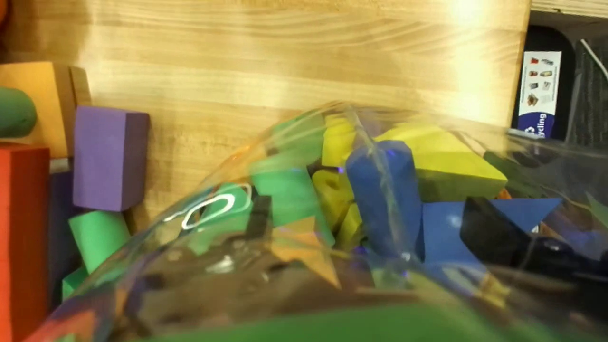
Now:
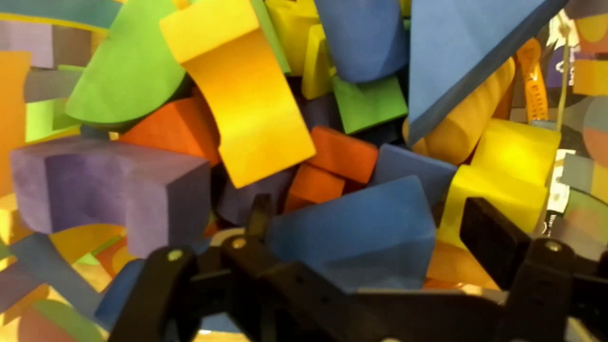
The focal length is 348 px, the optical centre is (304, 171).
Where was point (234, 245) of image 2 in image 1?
on the gripper
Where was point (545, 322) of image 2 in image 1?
on the gripper
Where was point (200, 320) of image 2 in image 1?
on the gripper
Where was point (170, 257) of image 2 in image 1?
on the gripper
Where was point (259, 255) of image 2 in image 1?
on the gripper
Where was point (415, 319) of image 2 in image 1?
on the gripper
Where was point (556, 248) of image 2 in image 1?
on the gripper
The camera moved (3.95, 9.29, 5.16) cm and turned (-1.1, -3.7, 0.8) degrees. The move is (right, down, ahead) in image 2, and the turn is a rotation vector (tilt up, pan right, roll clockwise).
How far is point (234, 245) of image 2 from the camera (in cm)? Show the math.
Same point in image 1: it moves with the camera, so can't triangulate
Estimated depth ~ 11.2 cm
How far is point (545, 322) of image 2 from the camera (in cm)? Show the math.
Same point in image 1: it moves with the camera, so can't triangulate
Estimated depth ~ 7.5 cm
